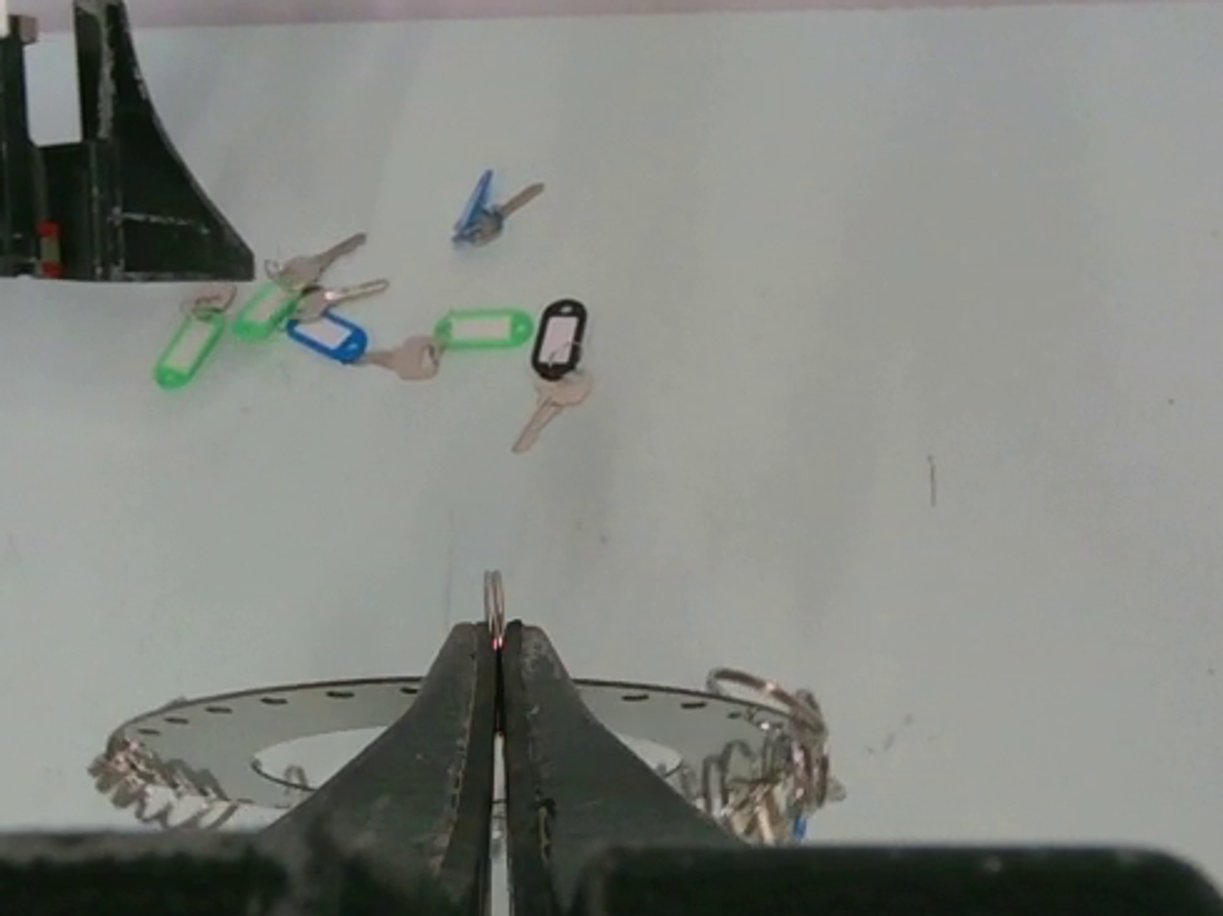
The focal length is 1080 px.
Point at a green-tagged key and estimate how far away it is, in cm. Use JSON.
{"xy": [470, 330], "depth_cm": 52.9}
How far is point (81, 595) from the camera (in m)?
0.490
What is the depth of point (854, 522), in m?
0.446
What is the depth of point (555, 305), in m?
0.527
